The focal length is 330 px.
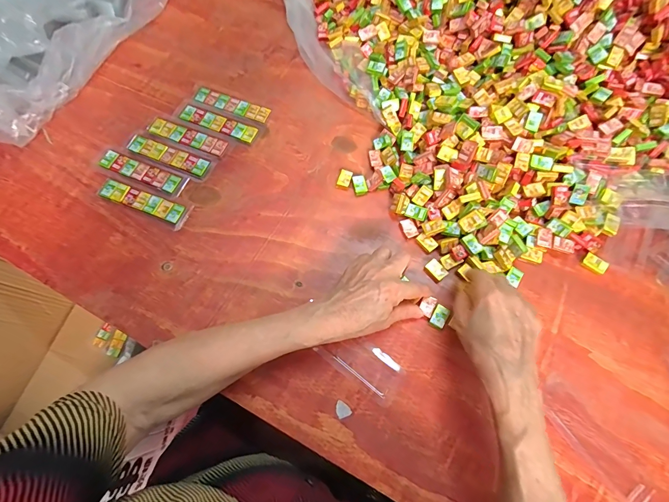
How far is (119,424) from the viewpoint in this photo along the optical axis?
0.258m

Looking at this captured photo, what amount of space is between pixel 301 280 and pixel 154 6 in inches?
22.31

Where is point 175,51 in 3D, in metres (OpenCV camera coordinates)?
(-0.261, -0.328, 0.550)

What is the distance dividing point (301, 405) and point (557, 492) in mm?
236

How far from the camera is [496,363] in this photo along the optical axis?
29.5 centimetres

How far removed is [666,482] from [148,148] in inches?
28.57

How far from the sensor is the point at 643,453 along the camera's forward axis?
1.136ft

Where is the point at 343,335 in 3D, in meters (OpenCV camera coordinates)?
(0.009, 0.086, 0.341)

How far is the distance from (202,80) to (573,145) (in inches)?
21.43

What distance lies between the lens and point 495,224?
0.406 metres

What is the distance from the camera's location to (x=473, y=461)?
1.127 feet

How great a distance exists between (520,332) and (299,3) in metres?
0.591

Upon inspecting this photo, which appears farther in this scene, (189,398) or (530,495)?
(189,398)

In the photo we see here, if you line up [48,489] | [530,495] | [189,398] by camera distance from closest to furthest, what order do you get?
[48,489] → [530,495] → [189,398]

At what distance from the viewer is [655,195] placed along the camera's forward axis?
0.435m

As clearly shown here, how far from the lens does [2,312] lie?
0.634 m

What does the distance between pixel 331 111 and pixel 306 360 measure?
1.181 ft

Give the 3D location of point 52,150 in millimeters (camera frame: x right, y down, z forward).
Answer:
(-402, -143, 477)

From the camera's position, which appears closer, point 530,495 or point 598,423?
point 530,495

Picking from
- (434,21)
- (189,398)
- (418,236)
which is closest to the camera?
(189,398)

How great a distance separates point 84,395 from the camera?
0.259 m

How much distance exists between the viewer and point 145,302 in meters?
0.408

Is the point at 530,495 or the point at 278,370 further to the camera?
the point at 278,370
